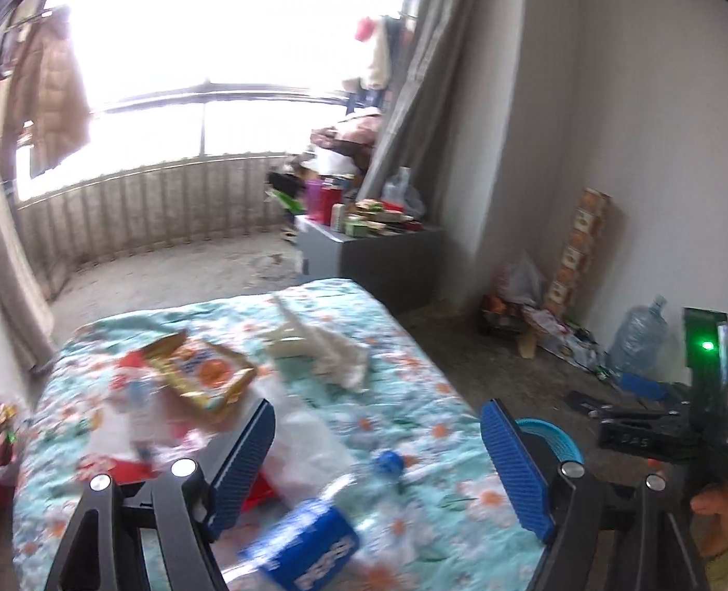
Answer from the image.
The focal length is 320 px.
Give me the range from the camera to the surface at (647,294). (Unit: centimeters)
113.1
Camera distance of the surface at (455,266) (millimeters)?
1503
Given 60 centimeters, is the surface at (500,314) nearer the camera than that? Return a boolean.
False
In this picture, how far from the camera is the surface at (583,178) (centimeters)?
132.6
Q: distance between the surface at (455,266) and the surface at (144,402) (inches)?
56.8
